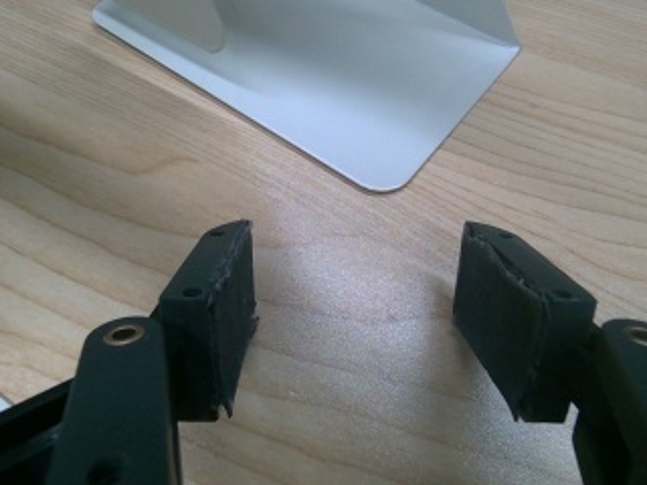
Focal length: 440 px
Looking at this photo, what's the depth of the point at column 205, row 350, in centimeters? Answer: I'd say 7 cm.
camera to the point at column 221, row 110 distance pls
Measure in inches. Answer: The depth is 6 in.
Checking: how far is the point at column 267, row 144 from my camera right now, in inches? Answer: Roughly 5 in.
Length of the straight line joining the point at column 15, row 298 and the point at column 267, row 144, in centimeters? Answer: About 8 cm, straight-line.
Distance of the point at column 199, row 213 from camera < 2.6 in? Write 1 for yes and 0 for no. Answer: 0
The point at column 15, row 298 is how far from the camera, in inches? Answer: Looks like 4 in.
